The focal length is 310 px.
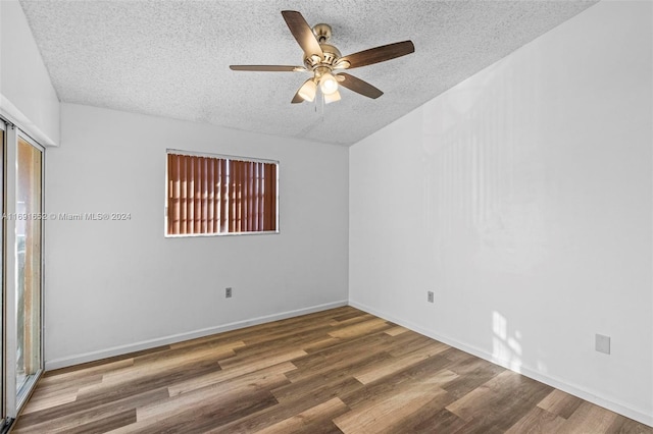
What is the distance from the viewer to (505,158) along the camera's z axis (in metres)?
2.82

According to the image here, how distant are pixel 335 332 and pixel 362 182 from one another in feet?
6.74

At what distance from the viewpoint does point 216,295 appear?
11.6 ft

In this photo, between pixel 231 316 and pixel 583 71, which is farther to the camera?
pixel 231 316

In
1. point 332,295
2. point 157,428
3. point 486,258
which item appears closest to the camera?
point 157,428

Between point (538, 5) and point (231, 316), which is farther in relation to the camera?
point (231, 316)

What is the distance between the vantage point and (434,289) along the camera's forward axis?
3.45 meters

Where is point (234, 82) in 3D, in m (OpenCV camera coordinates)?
(-0.83, -1.21, 2.77)

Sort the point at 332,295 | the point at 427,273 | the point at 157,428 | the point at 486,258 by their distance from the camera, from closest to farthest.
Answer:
1. the point at 157,428
2. the point at 486,258
3. the point at 427,273
4. the point at 332,295

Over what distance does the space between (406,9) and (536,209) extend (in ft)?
6.22

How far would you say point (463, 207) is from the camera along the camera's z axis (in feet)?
10.4

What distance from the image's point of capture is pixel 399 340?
335 cm

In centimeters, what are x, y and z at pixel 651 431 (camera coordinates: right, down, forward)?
(209, 138, 198)

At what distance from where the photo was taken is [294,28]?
165cm

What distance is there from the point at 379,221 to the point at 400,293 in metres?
0.97

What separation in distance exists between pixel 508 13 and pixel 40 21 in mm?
3178

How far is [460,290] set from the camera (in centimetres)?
320

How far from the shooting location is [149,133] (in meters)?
3.16

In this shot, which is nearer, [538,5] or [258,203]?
[538,5]

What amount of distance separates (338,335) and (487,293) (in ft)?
5.30

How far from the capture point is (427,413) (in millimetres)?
2141

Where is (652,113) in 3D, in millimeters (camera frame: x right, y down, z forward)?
(2146, -682, 2033)

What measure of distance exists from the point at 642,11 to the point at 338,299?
161 inches
